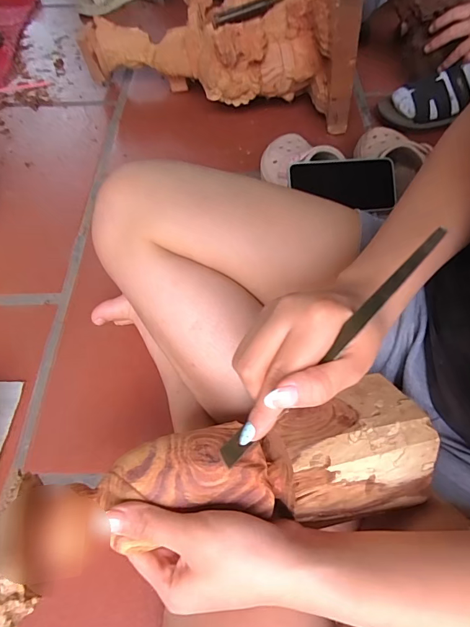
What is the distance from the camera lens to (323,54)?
676 millimetres

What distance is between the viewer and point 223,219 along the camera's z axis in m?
0.357

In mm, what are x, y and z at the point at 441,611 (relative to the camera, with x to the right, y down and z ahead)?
(110, 159, 198)

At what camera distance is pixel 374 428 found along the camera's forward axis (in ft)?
0.868

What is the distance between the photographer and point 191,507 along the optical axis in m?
0.240

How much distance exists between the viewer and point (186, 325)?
13.31 inches

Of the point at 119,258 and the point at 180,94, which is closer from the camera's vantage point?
the point at 119,258

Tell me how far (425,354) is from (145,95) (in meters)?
0.892

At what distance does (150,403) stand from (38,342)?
18.4 cm

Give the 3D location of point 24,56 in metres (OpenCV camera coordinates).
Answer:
(-0.538, -0.654, 0.962)

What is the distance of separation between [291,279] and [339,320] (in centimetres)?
14.7

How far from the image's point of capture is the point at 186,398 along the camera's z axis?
0.393 m

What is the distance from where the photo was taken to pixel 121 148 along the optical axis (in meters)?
0.735

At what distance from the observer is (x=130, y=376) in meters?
0.478

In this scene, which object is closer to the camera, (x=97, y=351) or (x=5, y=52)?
(x=97, y=351)

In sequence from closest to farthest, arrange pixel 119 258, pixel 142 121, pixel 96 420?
pixel 119 258 < pixel 96 420 < pixel 142 121

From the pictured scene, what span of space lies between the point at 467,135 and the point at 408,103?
0.516 m

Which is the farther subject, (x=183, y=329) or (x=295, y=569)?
(x=183, y=329)

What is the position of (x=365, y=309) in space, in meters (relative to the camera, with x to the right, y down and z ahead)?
(0.076, -0.002, 0.218)

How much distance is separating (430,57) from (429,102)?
0.292 feet

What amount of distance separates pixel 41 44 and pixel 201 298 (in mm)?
1070

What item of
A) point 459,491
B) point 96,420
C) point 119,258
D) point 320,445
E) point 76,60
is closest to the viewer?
point 320,445

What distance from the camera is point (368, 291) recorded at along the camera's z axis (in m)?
0.260
